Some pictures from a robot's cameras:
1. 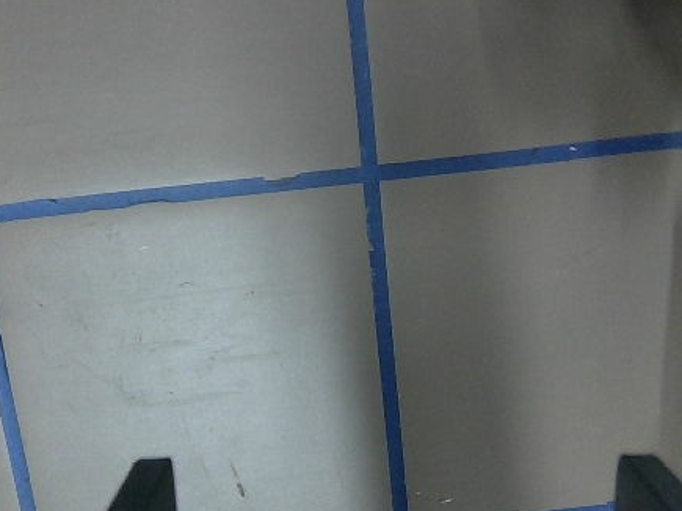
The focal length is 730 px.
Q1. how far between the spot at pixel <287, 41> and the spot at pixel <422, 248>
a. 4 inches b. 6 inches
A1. b. 6 inches

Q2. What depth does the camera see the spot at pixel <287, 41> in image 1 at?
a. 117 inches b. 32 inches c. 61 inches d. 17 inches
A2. d. 17 inches

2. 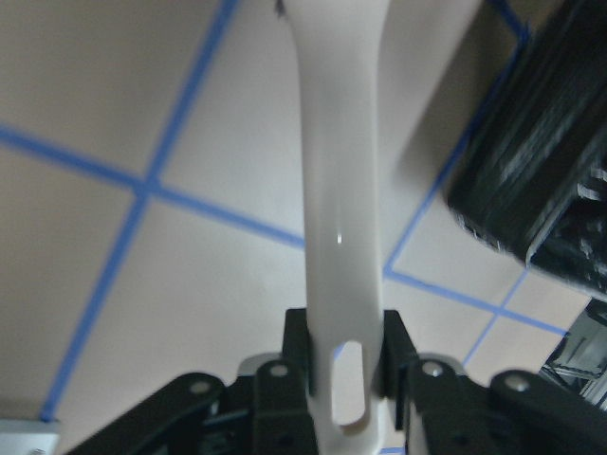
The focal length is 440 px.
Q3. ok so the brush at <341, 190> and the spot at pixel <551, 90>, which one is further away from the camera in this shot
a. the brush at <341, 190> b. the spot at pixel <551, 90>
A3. b. the spot at pixel <551, 90>

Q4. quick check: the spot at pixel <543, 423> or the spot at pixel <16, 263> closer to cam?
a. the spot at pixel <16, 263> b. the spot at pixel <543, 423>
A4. b. the spot at pixel <543, 423>

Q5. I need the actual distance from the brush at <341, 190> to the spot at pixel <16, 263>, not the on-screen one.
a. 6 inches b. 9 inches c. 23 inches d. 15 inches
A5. b. 9 inches

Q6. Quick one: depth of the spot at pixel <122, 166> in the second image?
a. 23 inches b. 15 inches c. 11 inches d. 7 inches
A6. c. 11 inches

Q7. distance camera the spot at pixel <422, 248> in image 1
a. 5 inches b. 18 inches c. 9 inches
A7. b. 18 inches

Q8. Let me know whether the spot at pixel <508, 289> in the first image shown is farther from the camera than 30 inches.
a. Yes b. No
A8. b. No

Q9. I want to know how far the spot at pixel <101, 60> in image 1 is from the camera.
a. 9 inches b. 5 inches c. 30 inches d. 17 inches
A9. d. 17 inches

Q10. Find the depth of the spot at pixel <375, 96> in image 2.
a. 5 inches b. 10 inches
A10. a. 5 inches

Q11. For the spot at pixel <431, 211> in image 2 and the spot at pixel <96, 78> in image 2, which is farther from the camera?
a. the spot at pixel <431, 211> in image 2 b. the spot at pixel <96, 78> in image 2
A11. a. the spot at pixel <431, 211> in image 2

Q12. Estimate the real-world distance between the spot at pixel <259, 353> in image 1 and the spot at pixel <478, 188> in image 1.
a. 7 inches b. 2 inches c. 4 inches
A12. a. 7 inches

